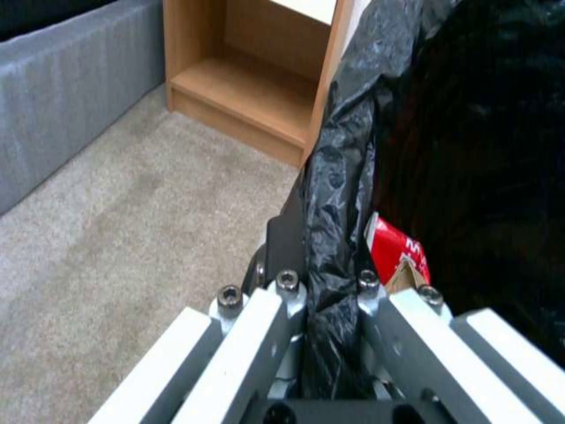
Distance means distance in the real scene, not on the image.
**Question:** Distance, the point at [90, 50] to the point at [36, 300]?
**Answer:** From the point at [90, 50] to the point at [36, 300] it is 369 mm.

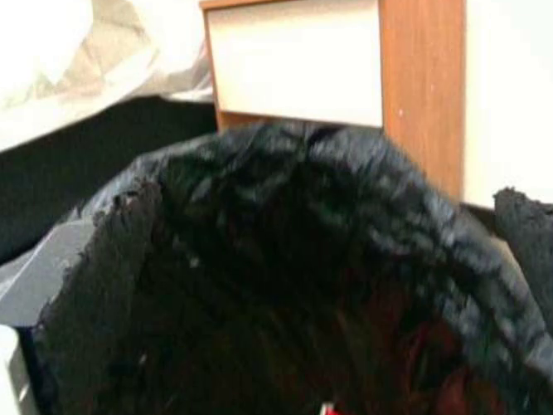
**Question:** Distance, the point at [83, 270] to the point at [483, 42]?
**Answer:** From the point at [83, 270] to the point at [483, 42] it is 854 mm.

